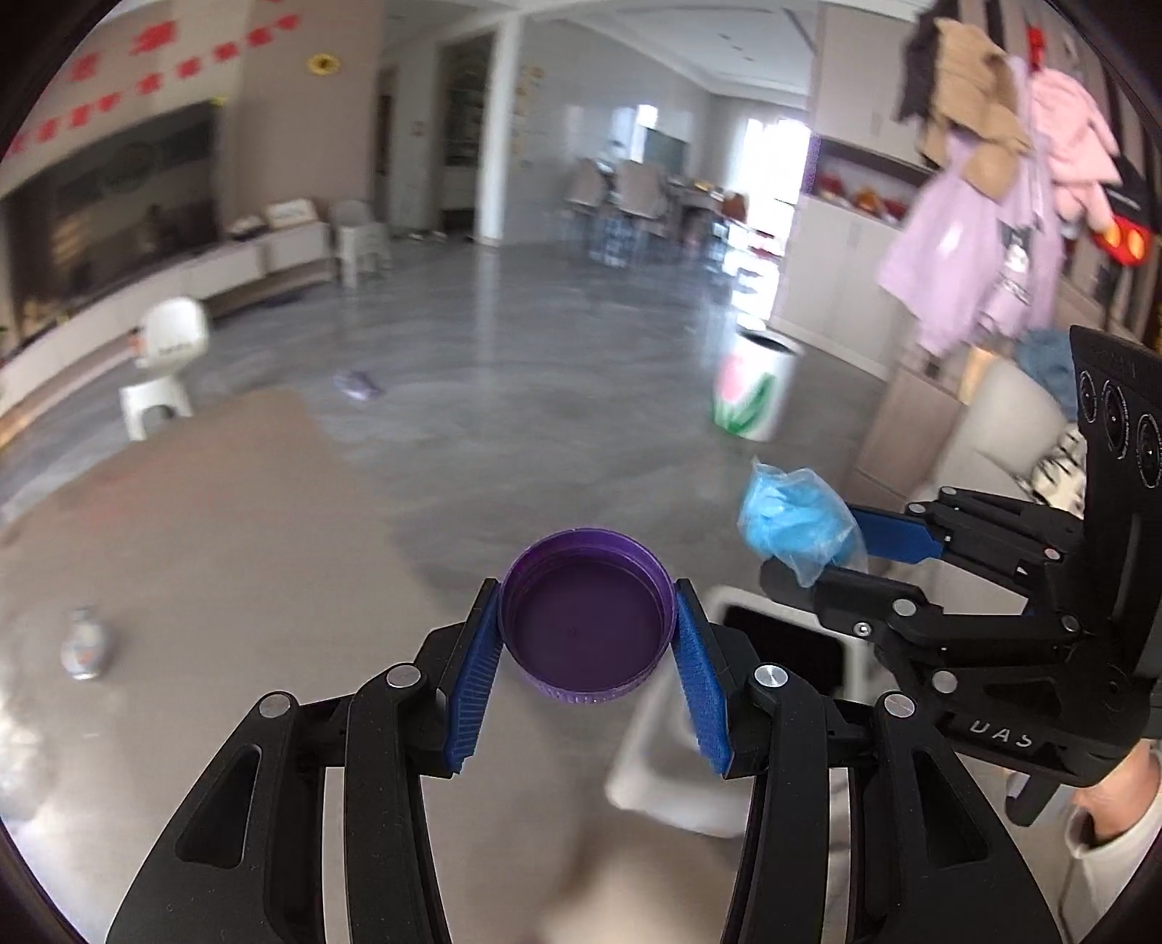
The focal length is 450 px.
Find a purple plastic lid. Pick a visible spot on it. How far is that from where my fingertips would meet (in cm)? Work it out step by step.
Where the fingertips would meet: at (582, 602), depth ≈ 13.1 cm
Purple plastic lid: at (587, 624), depth ≈ 11.9 cm
Ahead = object depth − fingertip depth = 11.9 − 13.1 = -1.2 cm
Right of the fingertips ≈ 0.1 cm
Down from the fingertips ≈ 0.3 cm
Total distance = √(ahead² + right² + down²) = √((-1.2)² + 0.1² + 0.3²) = 1.2 cm
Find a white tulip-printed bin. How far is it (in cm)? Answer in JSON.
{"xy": [755, 388], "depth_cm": 120.6}
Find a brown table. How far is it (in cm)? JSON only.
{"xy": [217, 551], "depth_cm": 28.3}
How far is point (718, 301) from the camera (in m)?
2.682
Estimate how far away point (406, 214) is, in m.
3.662
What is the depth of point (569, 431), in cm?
122.4
